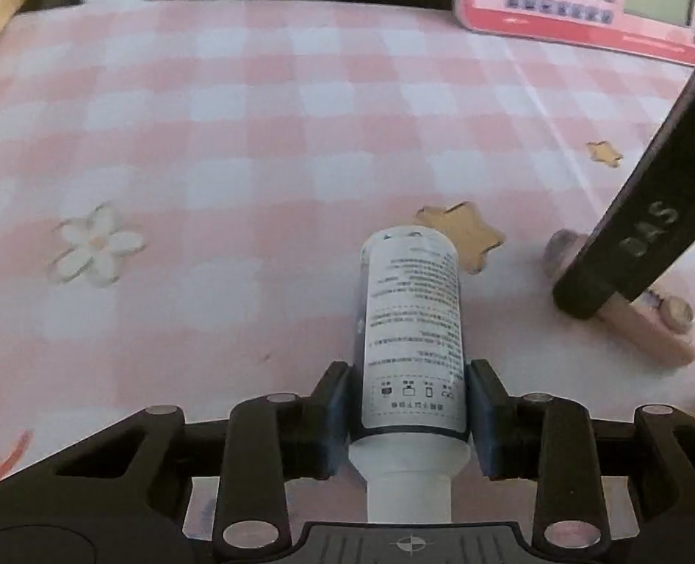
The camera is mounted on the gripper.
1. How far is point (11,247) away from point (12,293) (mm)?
about 21 millimetres
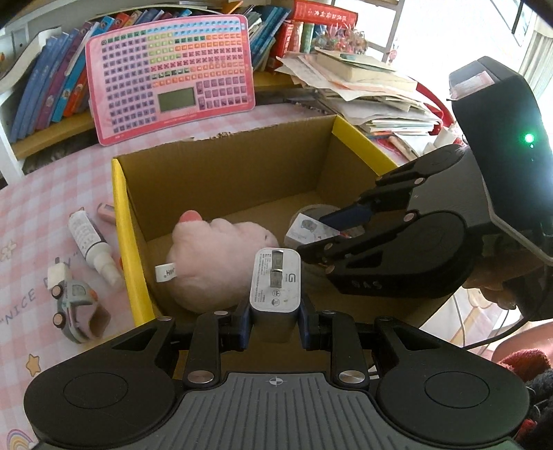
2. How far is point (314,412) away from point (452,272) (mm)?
about 87 millimetres
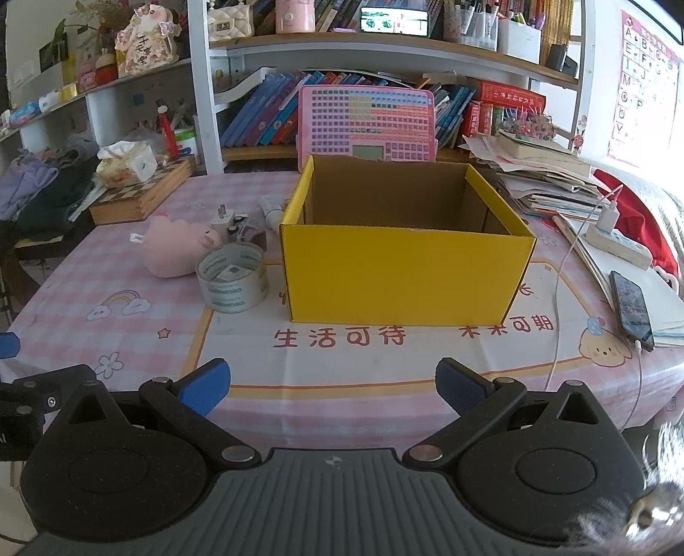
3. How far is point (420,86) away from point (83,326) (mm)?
about 823 millimetres
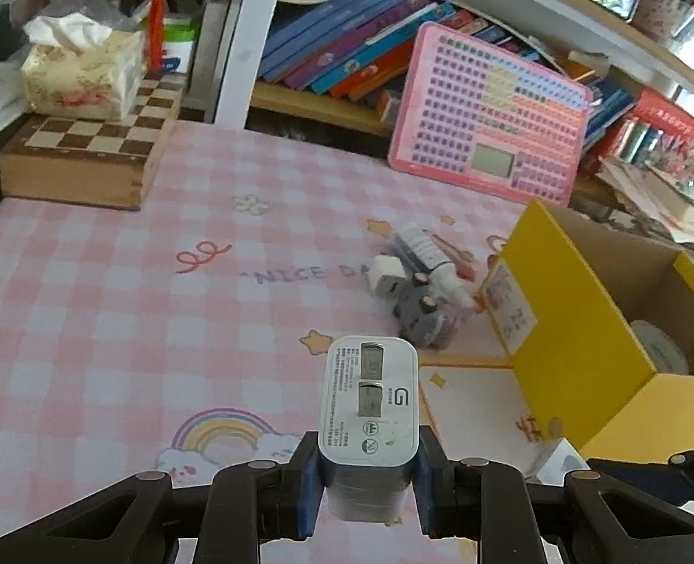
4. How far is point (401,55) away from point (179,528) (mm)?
about 722 millimetres
